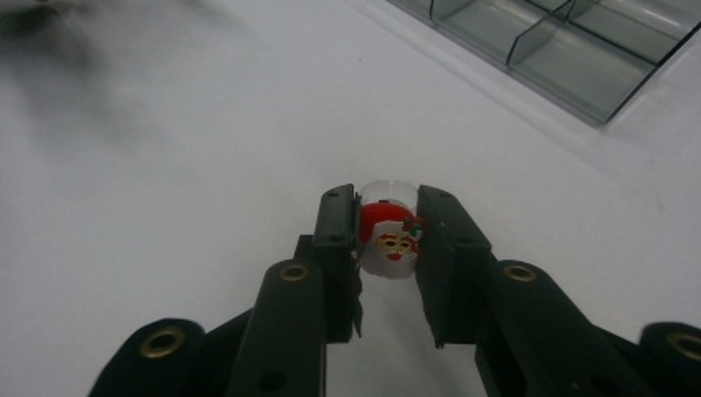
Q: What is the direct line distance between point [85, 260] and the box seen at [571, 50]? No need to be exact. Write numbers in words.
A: Eleven inches
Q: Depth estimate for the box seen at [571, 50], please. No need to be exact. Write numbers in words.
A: Nine inches
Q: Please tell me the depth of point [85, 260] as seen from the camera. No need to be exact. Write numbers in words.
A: Six inches
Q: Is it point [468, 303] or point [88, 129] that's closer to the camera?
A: Point [468, 303]
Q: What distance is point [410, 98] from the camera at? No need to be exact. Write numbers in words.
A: Eight inches
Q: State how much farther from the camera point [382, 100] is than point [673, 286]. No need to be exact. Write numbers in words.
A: Two inches
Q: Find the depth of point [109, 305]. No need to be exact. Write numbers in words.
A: Six inches
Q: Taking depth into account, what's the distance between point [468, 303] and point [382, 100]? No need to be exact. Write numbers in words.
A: Six inches
